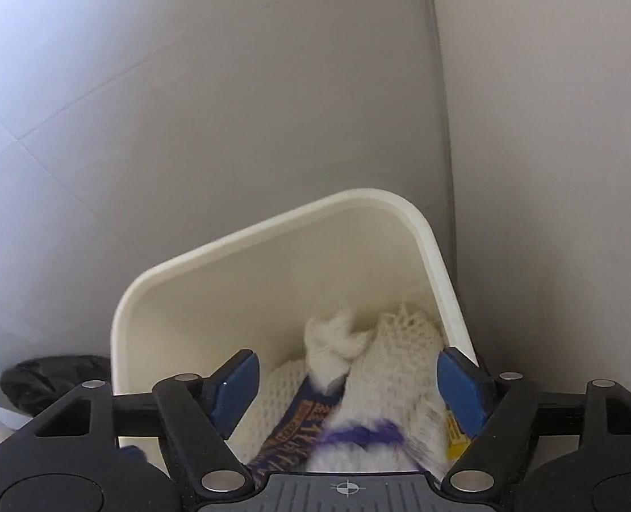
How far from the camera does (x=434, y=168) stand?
0.38 metres

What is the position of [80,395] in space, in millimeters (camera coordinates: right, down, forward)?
(-51, 30, 79)

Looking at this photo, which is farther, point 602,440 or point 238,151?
point 238,151

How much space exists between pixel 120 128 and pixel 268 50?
13.2 centimetres

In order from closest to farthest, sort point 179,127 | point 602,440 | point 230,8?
1. point 602,440
2. point 230,8
3. point 179,127

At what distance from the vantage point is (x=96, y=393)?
0.08 m

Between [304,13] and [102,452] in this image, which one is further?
[304,13]

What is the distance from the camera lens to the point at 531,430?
0.222 ft

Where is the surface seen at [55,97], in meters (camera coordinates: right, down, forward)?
(-0.200, -0.118, 0.266)

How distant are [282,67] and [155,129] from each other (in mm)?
111

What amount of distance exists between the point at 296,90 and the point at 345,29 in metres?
0.06

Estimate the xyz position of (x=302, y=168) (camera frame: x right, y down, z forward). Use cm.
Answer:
(-1.2, -7.6, 36.6)

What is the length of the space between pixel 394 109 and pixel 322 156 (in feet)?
0.24

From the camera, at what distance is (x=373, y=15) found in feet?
0.85

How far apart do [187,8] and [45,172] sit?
19.4cm

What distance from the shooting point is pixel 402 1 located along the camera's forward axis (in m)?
0.25

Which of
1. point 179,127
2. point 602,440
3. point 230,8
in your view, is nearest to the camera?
point 602,440

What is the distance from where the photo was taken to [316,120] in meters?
0.33

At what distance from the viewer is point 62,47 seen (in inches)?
9.32

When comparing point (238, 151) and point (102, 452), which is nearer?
point (102, 452)

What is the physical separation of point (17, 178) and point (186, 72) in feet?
0.63

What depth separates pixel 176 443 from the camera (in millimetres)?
67

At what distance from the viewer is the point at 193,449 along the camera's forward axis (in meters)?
0.07
